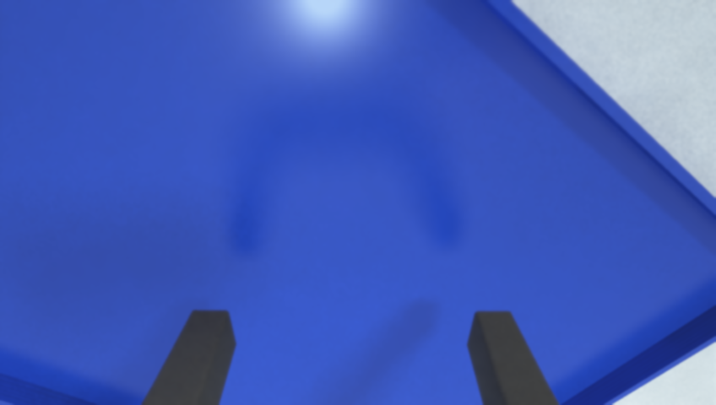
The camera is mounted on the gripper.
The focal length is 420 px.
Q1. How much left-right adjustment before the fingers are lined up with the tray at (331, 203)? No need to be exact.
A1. Left 6mm.

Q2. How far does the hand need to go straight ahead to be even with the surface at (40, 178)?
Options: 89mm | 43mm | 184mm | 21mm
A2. 21mm

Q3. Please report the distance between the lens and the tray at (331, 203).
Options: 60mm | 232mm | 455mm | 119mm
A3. 119mm

